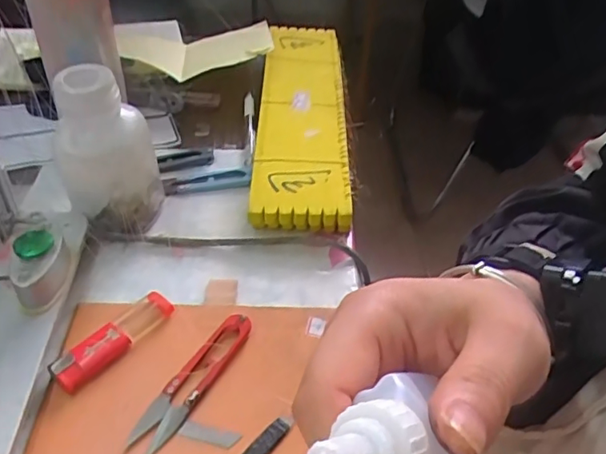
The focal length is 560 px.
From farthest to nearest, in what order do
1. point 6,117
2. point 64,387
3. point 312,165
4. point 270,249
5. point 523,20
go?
point 523,20 → point 6,117 → point 312,165 → point 270,249 → point 64,387

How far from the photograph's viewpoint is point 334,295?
392 millimetres

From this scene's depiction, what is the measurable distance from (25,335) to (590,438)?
0.297m

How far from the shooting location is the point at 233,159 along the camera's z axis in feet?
1.635

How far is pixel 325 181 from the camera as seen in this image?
45.3 cm

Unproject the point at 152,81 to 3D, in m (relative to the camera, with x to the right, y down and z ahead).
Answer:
(-0.148, -0.144, 0.547)

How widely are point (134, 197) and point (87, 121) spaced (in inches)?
2.69

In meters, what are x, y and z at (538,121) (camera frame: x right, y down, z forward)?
(0.481, -0.217, 1.136)

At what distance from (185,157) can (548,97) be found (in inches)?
32.22

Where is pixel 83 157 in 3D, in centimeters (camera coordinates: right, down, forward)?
(-14.5, -4.6, 36.7)

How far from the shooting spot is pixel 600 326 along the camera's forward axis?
0.222 meters

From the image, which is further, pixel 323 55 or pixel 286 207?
pixel 323 55

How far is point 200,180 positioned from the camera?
1.557 ft

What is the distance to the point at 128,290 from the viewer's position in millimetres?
395

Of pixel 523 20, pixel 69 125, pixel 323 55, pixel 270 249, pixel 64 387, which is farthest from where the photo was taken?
pixel 523 20

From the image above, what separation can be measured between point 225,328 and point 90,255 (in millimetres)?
121

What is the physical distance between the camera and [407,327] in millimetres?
188

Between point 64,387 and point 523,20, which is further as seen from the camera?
point 523,20

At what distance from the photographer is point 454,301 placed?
195mm

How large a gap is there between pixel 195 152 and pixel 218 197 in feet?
0.211

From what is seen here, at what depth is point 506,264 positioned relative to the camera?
0.840ft

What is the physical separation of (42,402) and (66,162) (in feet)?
0.510

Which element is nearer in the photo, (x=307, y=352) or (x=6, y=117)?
(x=307, y=352)
